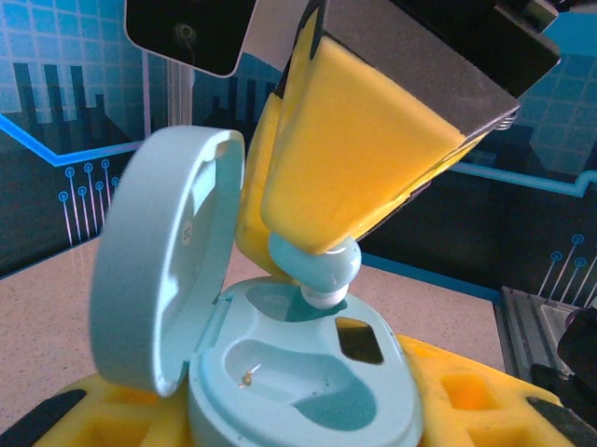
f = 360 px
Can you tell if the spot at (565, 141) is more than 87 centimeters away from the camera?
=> Nope.
